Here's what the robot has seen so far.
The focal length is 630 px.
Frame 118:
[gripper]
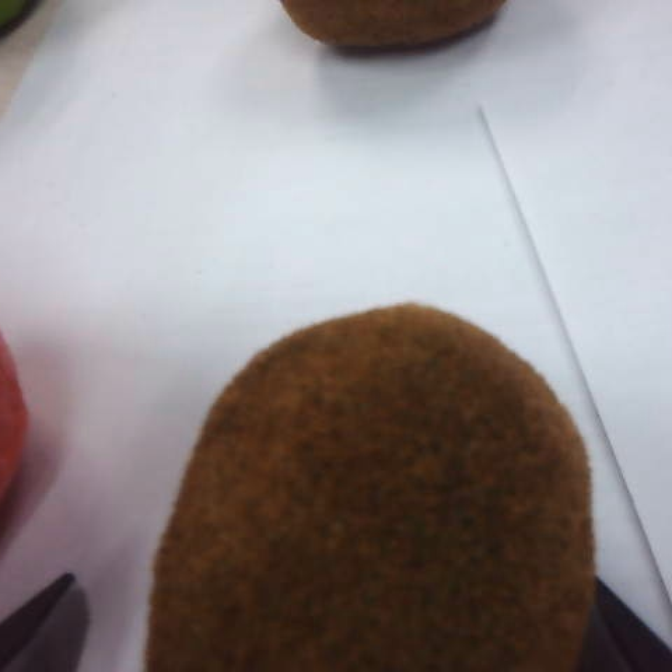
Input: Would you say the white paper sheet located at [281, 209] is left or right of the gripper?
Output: left
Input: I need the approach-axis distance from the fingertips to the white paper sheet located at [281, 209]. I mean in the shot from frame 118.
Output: 95 millimetres
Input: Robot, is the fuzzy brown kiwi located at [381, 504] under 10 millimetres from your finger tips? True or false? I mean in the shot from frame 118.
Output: false
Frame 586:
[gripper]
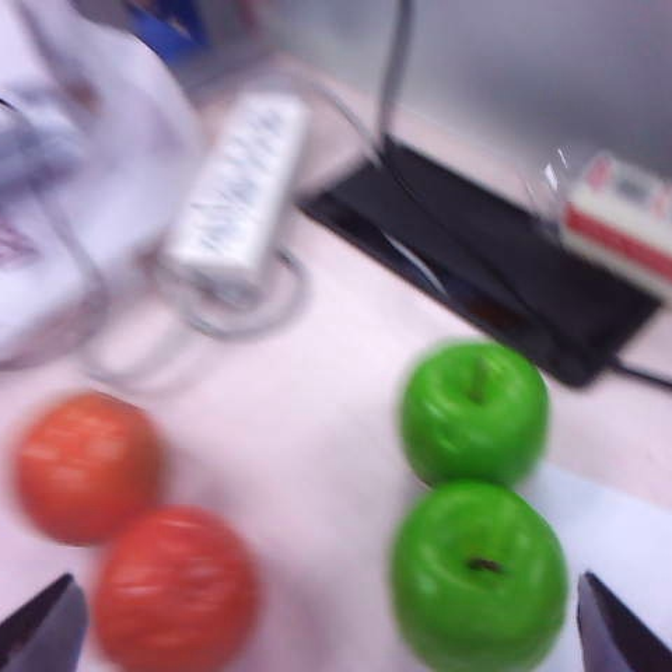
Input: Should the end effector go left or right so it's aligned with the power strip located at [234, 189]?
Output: left
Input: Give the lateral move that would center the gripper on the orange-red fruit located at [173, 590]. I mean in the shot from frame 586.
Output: 80 millimetres left
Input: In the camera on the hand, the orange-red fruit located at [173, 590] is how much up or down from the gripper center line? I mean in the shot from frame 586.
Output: 141 millimetres down
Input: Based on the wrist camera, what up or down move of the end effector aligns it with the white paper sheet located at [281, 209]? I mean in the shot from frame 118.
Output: 23 millimetres up
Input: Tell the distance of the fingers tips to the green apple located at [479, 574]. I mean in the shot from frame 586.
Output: 174 millimetres
